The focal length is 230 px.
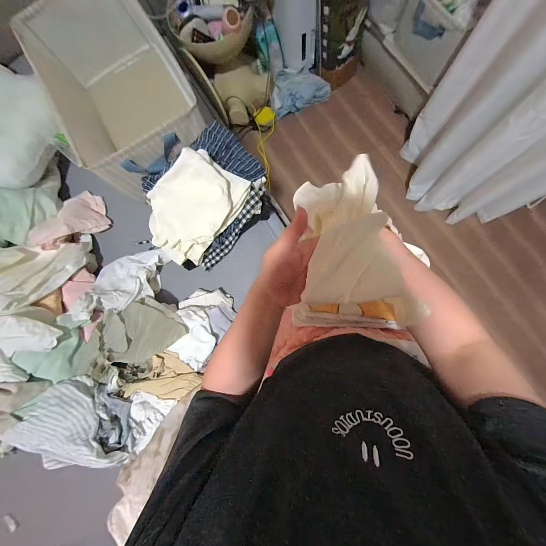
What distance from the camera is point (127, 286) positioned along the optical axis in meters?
0.63

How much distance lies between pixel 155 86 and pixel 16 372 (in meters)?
0.91

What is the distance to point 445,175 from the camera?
2.983 ft

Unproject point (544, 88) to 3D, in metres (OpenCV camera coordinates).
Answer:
(0.615, -0.417, 0.529)

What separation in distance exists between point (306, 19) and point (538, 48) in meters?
0.91

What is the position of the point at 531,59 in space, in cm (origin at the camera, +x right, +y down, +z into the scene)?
(62.4, -51.6, 56.5)

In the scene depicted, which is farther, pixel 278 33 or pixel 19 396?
pixel 278 33

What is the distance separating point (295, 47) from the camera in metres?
1.14

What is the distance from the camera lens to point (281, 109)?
1223mm

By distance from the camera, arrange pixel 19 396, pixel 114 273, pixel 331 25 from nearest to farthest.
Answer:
pixel 19 396 < pixel 114 273 < pixel 331 25

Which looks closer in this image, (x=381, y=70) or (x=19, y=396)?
(x=19, y=396)

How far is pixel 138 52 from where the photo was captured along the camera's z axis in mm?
730

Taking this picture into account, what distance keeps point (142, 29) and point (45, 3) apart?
21.8 cm

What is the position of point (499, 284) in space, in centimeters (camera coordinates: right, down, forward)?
(96.5, 5.0, 99.5)

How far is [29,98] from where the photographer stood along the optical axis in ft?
2.40

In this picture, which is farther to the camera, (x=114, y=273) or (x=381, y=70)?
(x=381, y=70)

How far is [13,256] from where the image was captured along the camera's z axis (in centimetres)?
56.0

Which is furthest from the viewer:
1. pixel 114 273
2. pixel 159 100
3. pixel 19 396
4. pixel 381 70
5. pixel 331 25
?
pixel 381 70

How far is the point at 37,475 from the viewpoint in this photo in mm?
701

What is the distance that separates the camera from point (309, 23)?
1046mm

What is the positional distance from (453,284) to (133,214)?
1.30 m

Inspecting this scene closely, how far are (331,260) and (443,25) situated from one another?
3.501ft

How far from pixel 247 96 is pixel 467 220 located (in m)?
1.24
